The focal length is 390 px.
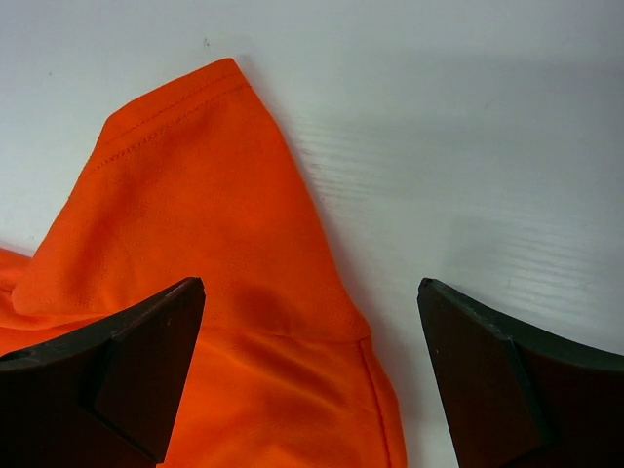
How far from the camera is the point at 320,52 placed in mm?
173

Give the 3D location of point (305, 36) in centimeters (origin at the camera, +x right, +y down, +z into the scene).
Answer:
(-0.1, -8.9, 17.4)

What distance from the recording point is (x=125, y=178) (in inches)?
6.92

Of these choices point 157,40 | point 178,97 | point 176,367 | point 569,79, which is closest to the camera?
point 176,367

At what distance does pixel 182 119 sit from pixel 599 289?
0.606 feet

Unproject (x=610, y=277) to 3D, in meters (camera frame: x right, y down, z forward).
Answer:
(0.114, 0.017, 0.143)

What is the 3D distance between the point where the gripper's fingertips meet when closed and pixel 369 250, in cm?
3.5

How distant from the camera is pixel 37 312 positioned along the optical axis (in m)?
0.186

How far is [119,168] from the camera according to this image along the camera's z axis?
0.571 feet

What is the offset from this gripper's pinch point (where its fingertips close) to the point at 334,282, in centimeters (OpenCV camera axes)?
(1.1, 0.0, 1.0)

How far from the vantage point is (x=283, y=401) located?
0.176 meters

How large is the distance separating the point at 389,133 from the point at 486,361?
10.5 centimetres

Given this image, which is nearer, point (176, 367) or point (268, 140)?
point (176, 367)

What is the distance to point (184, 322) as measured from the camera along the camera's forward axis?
0.128 meters

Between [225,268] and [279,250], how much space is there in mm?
28

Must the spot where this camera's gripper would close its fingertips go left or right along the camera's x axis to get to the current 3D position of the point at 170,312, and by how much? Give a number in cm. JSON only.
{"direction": "left", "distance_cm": 4.2}

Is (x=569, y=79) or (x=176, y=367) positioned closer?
(x=176, y=367)

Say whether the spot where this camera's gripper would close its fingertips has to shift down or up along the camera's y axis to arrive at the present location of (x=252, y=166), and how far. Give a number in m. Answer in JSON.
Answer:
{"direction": "up", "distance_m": 0.051}

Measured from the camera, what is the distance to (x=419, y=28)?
16.1 centimetres

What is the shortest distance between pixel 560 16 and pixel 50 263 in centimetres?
24.3

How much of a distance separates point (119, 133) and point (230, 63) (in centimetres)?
5.9

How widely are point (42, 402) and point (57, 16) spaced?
23.3cm

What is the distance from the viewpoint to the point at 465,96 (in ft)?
0.513

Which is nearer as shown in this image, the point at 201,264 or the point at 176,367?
the point at 176,367

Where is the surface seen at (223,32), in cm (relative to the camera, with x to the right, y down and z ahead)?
(-4.1, -9.7, 18.5)

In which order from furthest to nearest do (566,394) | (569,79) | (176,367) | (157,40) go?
(157,40), (569,79), (176,367), (566,394)

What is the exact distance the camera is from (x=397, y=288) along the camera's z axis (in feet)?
0.539
